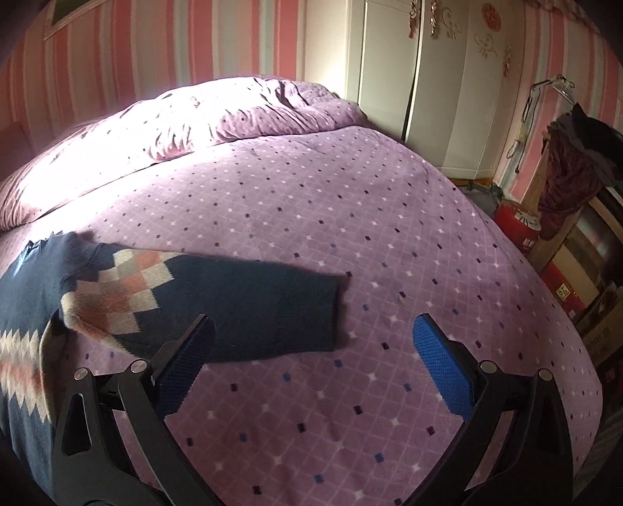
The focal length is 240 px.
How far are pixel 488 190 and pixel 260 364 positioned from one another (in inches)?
80.69

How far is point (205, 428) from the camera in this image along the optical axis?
152 millimetres

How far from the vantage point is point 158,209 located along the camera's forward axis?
0.387m

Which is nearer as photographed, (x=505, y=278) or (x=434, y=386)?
(x=434, y=386)

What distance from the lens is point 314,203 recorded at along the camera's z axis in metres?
0.387

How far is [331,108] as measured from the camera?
0.695 m

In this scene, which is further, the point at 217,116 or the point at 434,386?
the point at 217,116

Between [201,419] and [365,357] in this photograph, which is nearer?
[201,419]

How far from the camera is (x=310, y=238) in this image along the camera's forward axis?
1.087ft

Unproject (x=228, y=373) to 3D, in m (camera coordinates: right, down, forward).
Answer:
(-0.079, 0.118, 0.198)

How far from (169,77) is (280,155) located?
1231 millimetres

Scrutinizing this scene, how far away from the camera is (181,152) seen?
0.583 meters

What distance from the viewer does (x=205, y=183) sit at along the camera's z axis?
443 millimetres

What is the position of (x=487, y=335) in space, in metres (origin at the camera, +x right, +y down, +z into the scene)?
(0.205, 0.101, 0.212)

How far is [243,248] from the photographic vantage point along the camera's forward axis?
1.040 feet

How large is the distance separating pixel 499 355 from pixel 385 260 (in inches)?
7.64

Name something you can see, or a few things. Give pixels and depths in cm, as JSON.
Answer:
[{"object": "bed", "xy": [389, 253], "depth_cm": 31.2}, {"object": "white wardrobe", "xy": [428, 97], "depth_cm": 98.6}]

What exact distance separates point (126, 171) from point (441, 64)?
1.473 m
